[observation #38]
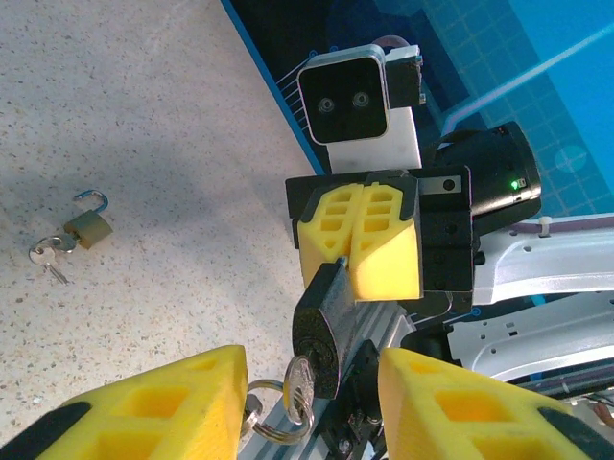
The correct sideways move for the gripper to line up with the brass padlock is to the left.
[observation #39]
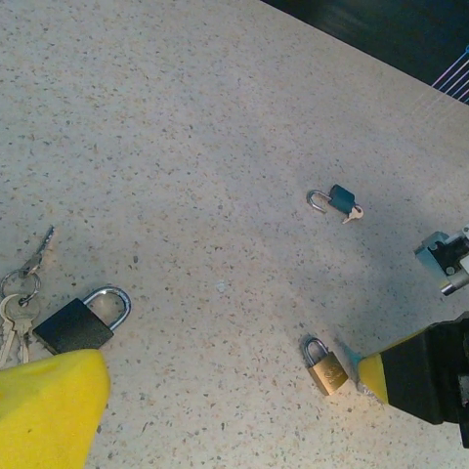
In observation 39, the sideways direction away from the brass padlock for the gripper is left.
